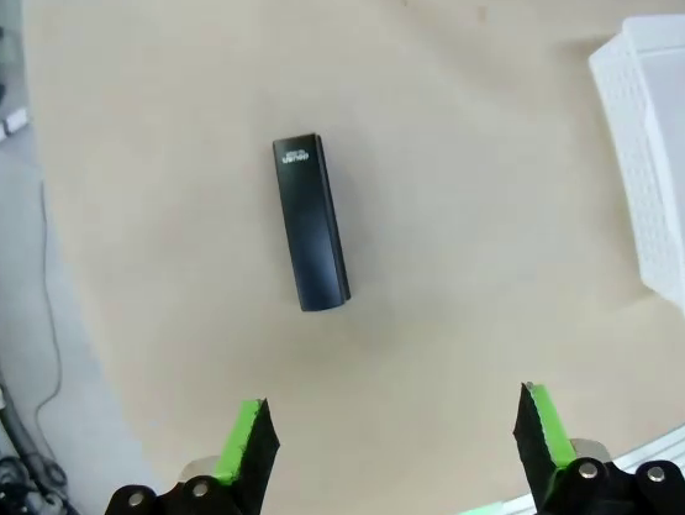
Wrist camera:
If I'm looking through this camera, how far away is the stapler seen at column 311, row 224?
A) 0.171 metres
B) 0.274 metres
B
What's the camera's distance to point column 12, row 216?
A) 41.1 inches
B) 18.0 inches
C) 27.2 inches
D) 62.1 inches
A
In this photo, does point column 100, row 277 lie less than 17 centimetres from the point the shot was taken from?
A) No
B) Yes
A
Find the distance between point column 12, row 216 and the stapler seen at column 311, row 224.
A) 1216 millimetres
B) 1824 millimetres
A
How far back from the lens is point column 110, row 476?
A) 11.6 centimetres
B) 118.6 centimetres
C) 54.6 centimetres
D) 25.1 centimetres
B
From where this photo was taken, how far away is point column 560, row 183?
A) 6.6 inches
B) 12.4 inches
B
